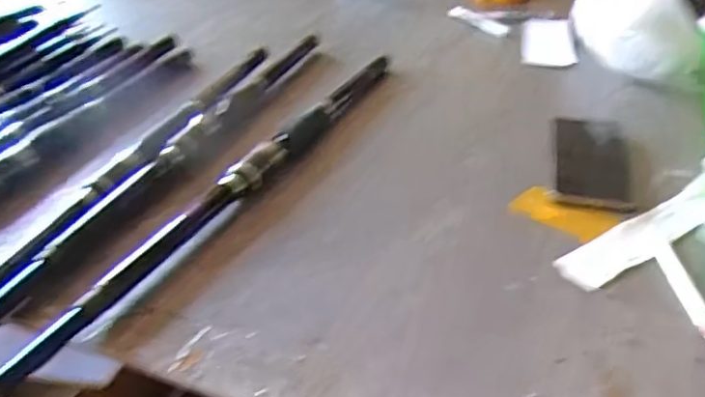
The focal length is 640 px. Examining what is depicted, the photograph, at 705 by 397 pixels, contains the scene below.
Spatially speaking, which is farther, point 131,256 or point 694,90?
point 694,90

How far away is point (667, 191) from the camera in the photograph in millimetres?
579

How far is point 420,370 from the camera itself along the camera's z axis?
1.353 feet

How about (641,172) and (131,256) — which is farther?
(641,172)

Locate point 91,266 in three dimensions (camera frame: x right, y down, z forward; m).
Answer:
(-0.205, 0.054, 0.516)

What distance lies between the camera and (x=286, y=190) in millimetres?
605

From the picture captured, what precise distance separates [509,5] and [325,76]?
403 mm

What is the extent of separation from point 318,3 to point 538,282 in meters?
0.756

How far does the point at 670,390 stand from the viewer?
1.260 feet

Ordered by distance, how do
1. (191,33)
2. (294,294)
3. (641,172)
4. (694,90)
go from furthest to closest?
(191,33) > (694,90) > (641,172) > (294,294)

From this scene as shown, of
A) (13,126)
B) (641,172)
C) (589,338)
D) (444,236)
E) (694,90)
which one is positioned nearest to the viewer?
(589,338)

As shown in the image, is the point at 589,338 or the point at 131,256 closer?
the point at 589,338

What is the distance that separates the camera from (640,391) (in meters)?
0.386

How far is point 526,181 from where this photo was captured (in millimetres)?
597

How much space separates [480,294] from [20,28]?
752 mm

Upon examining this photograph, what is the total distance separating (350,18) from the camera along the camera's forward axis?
1015 millimetres

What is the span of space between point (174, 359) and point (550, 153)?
1.338 ft

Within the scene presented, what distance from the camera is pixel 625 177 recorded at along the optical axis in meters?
0.597

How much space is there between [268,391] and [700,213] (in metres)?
0.384

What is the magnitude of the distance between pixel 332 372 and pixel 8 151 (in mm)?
410

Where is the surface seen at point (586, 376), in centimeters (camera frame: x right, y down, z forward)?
(15.1, 11.4, 39.9)

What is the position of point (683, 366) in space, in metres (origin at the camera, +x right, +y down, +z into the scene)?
(0.214, 0.109, 0.400)

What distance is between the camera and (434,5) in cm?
105.7
